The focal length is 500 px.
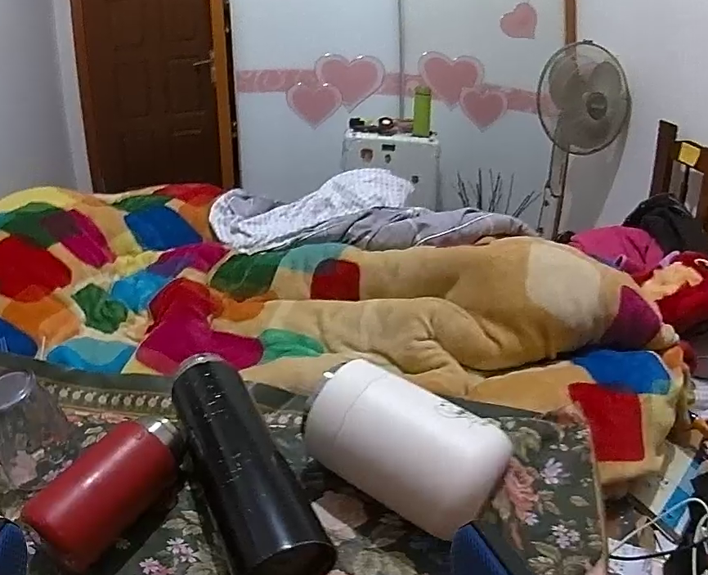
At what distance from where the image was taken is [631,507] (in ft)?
1.848

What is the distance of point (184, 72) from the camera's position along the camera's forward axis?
2.461 m

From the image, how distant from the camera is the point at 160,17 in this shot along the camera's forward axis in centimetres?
232.4

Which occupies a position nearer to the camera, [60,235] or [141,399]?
[141,399]

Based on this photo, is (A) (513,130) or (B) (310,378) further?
(A) (513,130)

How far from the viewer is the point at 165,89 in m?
2.488

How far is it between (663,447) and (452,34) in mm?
1850

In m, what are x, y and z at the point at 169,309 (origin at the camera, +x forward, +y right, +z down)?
(0.680, -0.258, 0.028)

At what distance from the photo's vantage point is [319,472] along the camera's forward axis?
367 millimetres

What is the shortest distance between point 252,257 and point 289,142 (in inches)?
53.41

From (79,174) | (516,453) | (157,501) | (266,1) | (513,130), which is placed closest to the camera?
(157,501)

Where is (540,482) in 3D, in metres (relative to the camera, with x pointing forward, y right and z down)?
(0.423, 0.181, 0.168)

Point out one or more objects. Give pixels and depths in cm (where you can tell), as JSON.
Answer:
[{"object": "red flask", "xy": [96, 494], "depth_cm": 26.5}, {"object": "white flask", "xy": [406, 457], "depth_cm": 30.2}, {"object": "colourful quilt", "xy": [251, 285], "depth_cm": 81.7}, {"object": "clear glass", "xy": [18, 424]}, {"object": "black flask", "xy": [247, 486], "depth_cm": 27.8}]

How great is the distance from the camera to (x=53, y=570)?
0.255 metres

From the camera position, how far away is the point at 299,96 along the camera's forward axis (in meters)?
2.042

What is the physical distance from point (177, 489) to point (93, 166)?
2.799 meters

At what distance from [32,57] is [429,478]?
8.924 ft

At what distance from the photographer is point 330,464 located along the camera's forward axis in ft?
1.105
